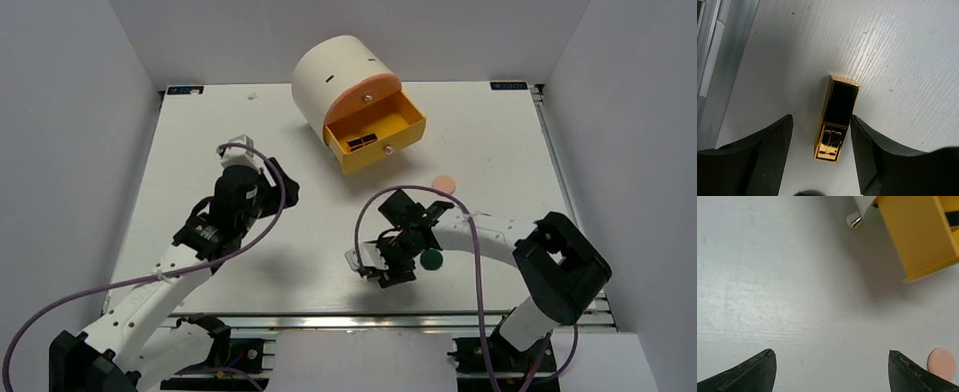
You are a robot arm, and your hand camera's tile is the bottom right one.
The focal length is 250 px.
- What lateral correction lines the TCP up with the open yellow drawer at (932, 224)?
a: left by 94 mm
b: right by 94 mm
- b: right by 94 mm
- how far forward along the gripper's pointing direction is the open yellow drawer at (932, 224) relative to the finger tips
a: 57 mm
b: 234 mm
c: 146 mm
d: 91 mm
- c: 146 mm
